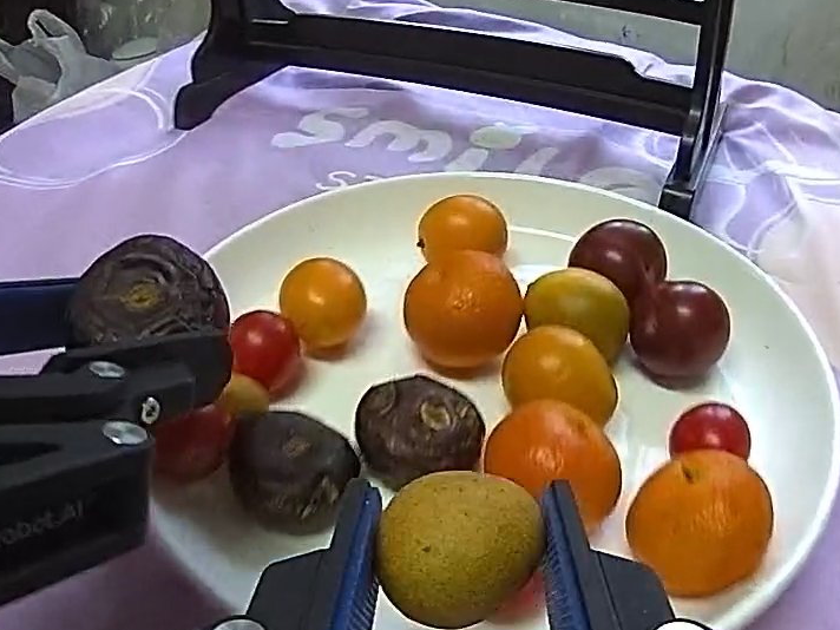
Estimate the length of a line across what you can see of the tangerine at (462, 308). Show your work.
Actual size ≈ 4.4 cm
Endpoints: (413, 340), (513, 277)
Apparent size = √((513 − 413)² + (340 − 277)²) = 118 px
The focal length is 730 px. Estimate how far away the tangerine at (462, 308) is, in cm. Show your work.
Distance = focal length × actual size ÷ apparent size = 730 × 4.4 ÷ 118 = 27.2 cm
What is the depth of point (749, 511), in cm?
18.7
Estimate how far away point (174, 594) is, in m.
0.207
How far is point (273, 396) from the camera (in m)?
0.270
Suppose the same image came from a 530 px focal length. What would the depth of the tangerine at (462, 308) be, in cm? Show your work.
Distance = focal length × actual size ÷ apparent size = 530 × 4.4 ÷ 118 = 19.8 cm
